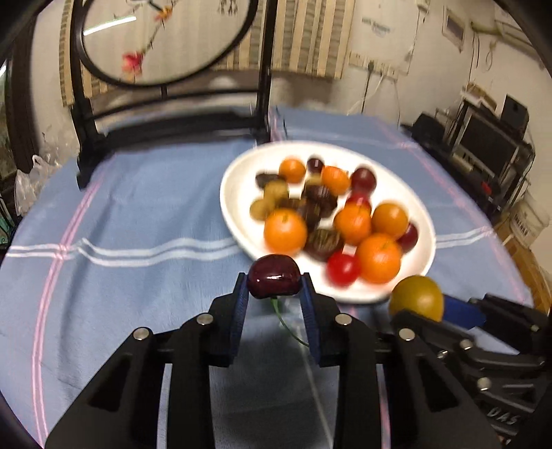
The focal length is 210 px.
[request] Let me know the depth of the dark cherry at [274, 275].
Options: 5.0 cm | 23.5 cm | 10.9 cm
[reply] 10.9 cm
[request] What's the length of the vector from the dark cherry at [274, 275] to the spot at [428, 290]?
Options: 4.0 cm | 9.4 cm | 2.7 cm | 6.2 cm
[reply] 9.4 cm
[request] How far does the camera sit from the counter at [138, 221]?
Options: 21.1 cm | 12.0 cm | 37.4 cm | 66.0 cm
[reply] 21.1 cm
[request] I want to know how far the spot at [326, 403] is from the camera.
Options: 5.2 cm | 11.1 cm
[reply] 11.1 cm
